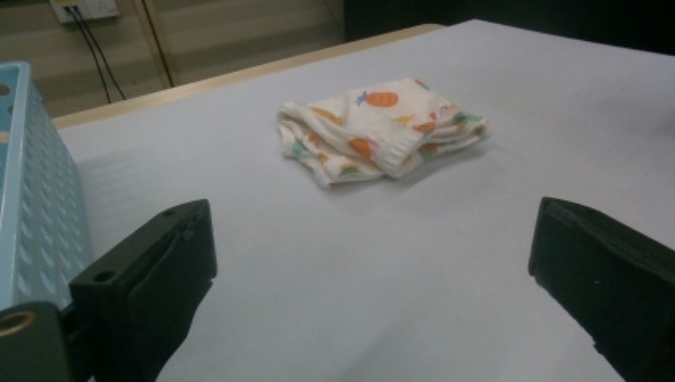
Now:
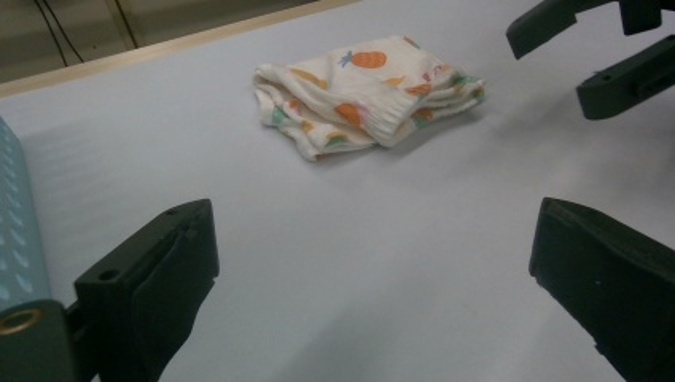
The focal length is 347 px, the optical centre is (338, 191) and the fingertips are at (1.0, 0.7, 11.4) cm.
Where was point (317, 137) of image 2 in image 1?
[332, 168]
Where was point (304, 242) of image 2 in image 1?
[315, 260]
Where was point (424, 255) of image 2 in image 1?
[425, 274]
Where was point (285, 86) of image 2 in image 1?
[305, 122]
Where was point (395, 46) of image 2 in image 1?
[406, 88]
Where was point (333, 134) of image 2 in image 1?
[346, 165]
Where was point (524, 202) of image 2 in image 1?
[522, 229]
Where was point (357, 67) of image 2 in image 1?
[370, 106]
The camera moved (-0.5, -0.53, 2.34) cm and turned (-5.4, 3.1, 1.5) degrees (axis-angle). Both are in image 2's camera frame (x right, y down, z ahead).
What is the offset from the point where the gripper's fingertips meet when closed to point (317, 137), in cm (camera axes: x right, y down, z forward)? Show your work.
Match in image 1: (332, 168)
Lens distortion: small
Corrected for the turn = (332, 168) rotated by (5.4, -3.1, -1.5) degrees = (312, 135)
Shift in x = 312 - 317 = -5 px, too small to triangulate
Depth ≈ 21.3 cm
Right of the camera = (x - centre x) * depth / focal length = (317 - 338) * 21.3 / 347 = -1.3 cm
Down from the camera = (y - centre y) * depth / focal length = (137 - 191) * 21.3 / 347 = -3.3 cm
From the fingertips = (right, down, depth) - fingertips = (-1.3, -3.3, 21.3) - (1.0, 0.7, 11.4) = (-2.3, -4.0, 9.9) cm
Is that point where the fingertips would close? no
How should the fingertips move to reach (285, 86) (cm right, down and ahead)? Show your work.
Match in image 1: (305, 122)
Lens distortion: small
Corrected for the turn = (305, 122) rotated by (5.4, -3.1, -1.5) degrees = (283, 88)
Shift in x = 283 - 285 = -2 px, too small to triangulate
Depth ≈ 25.0 cm
Right of the camera = (x - centre x) * depth / focal length = (285 - 338) * 25.0 / 347 = -3.8 cm
Down from the camera = (y - centre y) * depth / focal length = (86 - 191) * 25.0 / 347 = -7.6 cm
From the fingertips = (right, down, depth) - fingertips = (-3.8, -7.6, 25.0) - (1.0, 0.7, 11.4) = (-4.8, -8.3, 13.6) cm
Is that point where the fingertips would close? no
